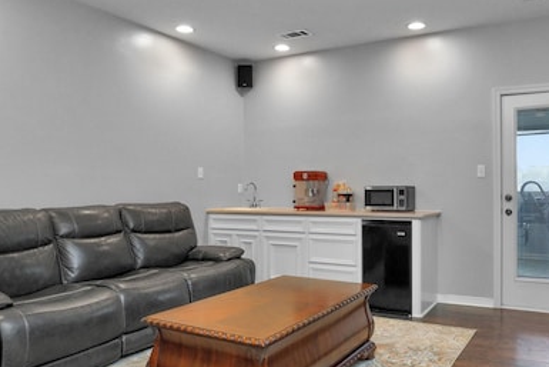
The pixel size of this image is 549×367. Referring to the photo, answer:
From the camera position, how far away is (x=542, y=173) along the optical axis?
12.6 ft

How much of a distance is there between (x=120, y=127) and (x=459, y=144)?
10.3ft

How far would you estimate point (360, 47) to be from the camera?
4862mm

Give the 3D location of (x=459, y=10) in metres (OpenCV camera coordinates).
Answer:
(1.60, -1.48, 3.79)

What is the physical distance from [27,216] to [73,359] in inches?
43.9

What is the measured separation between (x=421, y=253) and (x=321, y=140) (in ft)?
5.88

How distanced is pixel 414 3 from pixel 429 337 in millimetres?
2674

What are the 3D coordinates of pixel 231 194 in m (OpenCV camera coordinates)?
(-0.47, 0.14, 5.51)

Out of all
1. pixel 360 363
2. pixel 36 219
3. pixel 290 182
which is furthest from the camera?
pixel 290 182

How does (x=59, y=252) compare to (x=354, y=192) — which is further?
(x=354, y=192)

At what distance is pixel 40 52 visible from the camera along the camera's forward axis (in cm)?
379

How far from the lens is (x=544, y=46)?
12.6ft

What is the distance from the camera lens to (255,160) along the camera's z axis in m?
5.60

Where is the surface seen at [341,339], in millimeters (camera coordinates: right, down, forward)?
(396, 907, 2617)

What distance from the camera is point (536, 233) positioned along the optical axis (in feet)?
12.7

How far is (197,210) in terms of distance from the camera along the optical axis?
16.7 feet

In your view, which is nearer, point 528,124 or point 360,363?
point 360,363

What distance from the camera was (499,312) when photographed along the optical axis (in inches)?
153

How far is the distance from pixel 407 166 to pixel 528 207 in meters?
1.23

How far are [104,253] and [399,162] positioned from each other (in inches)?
111

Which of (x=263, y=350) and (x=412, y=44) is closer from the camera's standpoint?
(x=263, y=350)

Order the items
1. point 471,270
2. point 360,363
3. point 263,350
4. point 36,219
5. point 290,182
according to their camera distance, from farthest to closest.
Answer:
point 290,182, point 471,270, point 36,219, point 360,363, point 263,350

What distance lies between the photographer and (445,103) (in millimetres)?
4334
